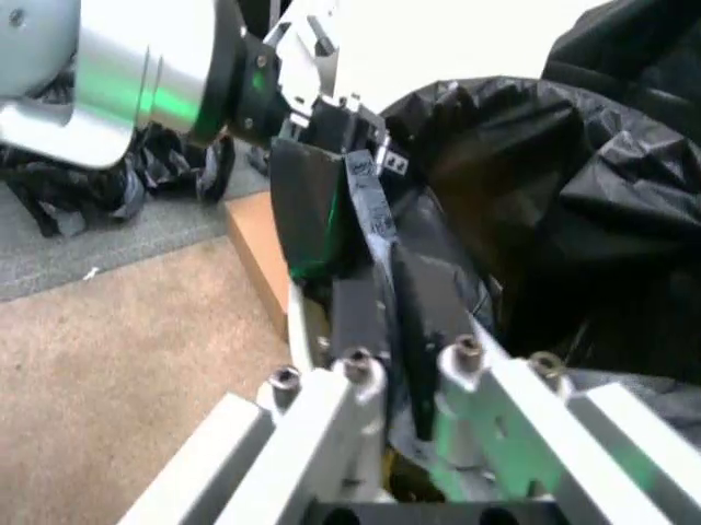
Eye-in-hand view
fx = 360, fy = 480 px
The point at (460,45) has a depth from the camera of 22.8 inches.
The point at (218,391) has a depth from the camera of 22.4 inches.
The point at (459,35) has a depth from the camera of 22.7 inches.
